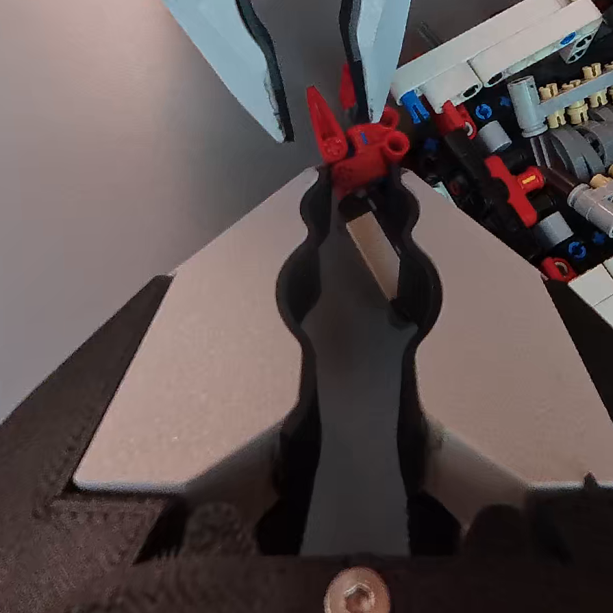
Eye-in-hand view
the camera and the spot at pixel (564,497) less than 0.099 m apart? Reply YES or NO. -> YES
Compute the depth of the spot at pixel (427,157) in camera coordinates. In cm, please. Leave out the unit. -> 15.1
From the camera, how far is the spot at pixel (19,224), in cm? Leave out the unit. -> 17.3
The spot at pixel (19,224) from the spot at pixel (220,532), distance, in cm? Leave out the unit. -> 14.2
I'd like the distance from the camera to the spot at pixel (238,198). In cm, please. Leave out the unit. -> 17.5
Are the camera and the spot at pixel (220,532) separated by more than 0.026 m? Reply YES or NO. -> YES
